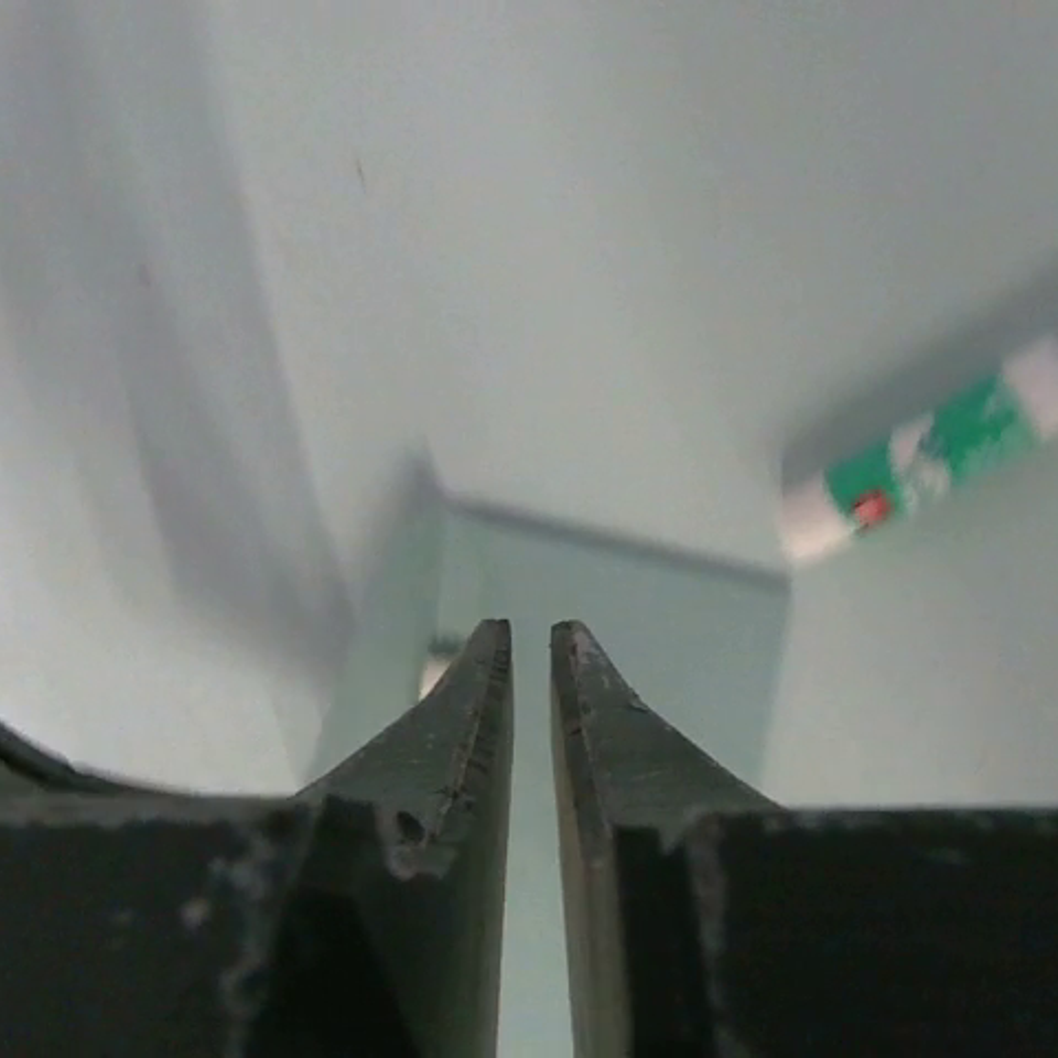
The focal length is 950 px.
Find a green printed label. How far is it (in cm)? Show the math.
Position in the image: (968, 435)
Edges: (839, 505), (1020, 406)
Size in the image = √((1020 − 839)² + (505 − 406)²) = 206 px
True size ≈ 4.8 cm
Distance from the camera = focal length × true size ÷ size in the image = 950 × 4.8 ÷ 206 = 22.1 cm
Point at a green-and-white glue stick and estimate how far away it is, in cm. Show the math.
Position in the image: (1021, 406)
Edges: (910, 422), (950, 490)
Size in the image = √((950 − 910)² + (490 − 422)²) = 79 px
True size ≈ 2.0 cm
Distance from the camera = focal length × true size ÷ size in the image = 950 × 2.0 ÷ 79 = 24.1 cm
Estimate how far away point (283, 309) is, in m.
0.320
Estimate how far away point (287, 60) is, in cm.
30.1
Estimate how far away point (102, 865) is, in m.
0.033
